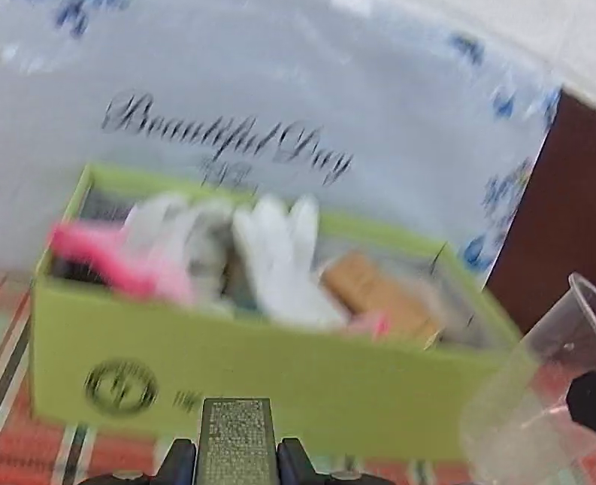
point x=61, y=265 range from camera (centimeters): 24.1
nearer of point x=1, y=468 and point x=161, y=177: point x=1, y=468
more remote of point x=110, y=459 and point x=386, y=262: point x=386, y=262
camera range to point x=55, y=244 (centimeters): 24.1
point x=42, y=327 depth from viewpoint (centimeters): 23.4
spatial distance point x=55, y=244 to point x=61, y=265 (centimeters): 1.0
